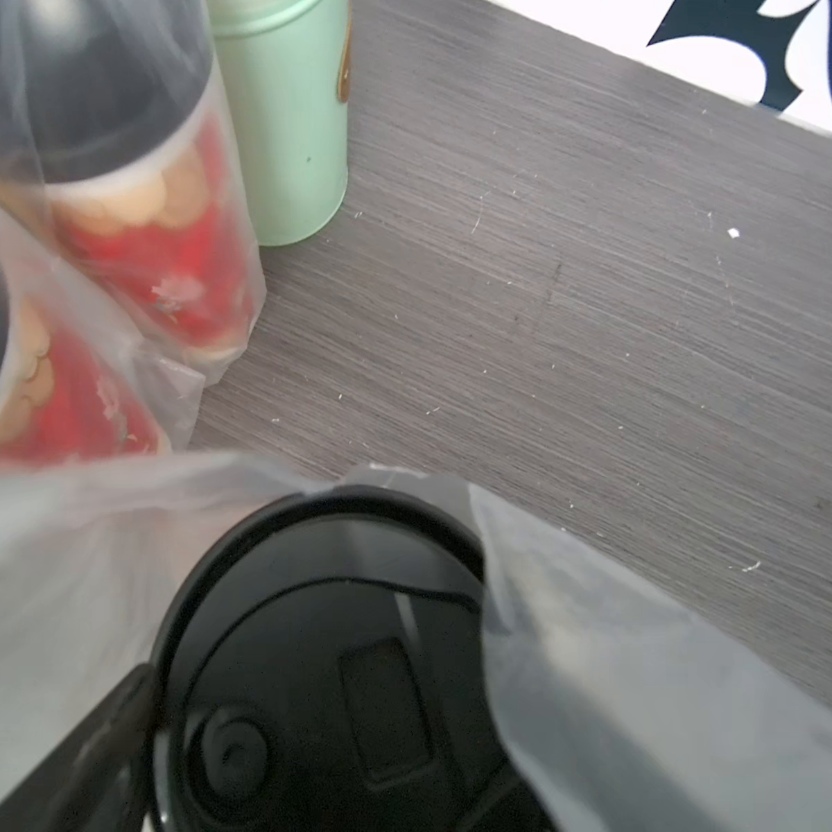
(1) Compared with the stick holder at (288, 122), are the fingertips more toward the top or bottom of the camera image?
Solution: bottom
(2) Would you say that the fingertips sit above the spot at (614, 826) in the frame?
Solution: yes
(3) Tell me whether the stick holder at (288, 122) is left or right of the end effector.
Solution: left
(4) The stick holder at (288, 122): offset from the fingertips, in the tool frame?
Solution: left 3.4 cm; up 10.8 cm; forward 20.4 cm
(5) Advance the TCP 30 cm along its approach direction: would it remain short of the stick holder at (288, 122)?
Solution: no
